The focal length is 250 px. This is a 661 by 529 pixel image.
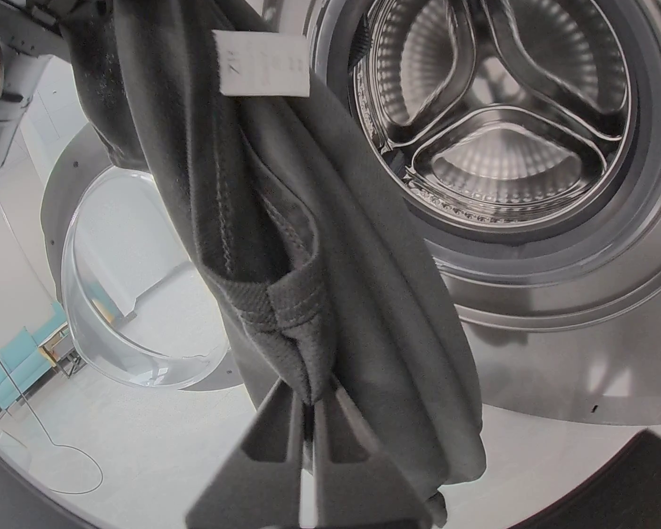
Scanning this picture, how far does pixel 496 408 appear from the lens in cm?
36.5

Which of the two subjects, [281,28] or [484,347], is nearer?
[281,28]

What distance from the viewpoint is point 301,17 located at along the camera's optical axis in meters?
0.169

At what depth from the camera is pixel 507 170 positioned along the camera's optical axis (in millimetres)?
382

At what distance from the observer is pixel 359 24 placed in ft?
0.584

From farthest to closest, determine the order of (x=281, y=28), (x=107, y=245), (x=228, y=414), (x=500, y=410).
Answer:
(x=228, y=414) → (x=500, y=410) → (x=107, y=245) → (x=281, y=28)

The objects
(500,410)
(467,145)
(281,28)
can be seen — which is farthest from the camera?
(467,145)

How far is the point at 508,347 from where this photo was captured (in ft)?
0.883

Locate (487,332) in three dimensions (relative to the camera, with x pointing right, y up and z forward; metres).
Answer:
(0.196, -0.087, 0.278)

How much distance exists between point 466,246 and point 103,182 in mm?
453

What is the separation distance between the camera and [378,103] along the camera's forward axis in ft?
1.540

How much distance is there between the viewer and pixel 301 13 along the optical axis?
0.165 metres

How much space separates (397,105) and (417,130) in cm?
7.0

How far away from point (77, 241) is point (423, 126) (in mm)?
643

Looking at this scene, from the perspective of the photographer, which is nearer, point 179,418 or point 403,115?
point 403,115

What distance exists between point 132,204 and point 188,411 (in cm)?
74.4

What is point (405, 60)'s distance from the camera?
379 millimetres

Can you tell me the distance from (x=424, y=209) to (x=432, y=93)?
0.891 ft

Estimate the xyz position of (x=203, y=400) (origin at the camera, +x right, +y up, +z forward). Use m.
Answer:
(-0.398, -0.457, 0.684)

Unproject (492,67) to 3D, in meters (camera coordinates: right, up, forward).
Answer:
(0.281, 0.313, 0.290)

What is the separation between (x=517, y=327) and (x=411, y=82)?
1.510 ft

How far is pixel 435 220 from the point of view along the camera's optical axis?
301mm
